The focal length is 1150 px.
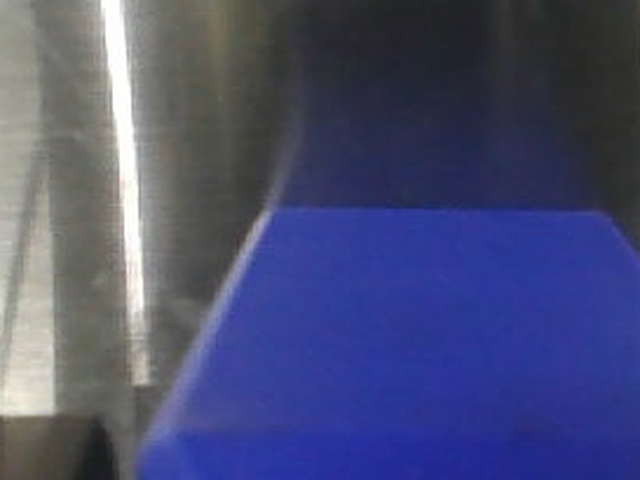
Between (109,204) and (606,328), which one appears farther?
(109,204)

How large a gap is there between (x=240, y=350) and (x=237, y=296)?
0.052ft

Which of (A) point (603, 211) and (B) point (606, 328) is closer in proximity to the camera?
(B) point (606, 328)

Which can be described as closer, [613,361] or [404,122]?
[613,361]

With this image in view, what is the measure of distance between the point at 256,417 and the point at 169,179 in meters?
0.070

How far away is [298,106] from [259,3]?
1.3 cm

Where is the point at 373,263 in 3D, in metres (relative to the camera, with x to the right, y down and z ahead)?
(0.006, 0.002, 0.120)

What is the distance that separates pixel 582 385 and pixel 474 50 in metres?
0.057

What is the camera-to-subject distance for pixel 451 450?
79 mm

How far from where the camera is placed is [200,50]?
0.450 ft

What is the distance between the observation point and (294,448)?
7.9 centimetres

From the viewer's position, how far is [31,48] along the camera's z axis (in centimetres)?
14.5

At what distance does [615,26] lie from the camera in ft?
0.453

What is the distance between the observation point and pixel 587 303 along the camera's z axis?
108 mm

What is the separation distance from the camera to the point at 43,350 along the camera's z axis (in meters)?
0.157

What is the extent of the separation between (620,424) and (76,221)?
8.9cm

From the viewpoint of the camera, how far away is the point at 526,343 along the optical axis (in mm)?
98

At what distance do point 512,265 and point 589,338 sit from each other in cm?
2.2

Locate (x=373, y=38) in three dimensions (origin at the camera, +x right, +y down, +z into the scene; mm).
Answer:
(6, -23, 133)

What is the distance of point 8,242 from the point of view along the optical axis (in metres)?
0.153

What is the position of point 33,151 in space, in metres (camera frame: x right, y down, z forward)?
(-0.036, -0.011, 0.149)
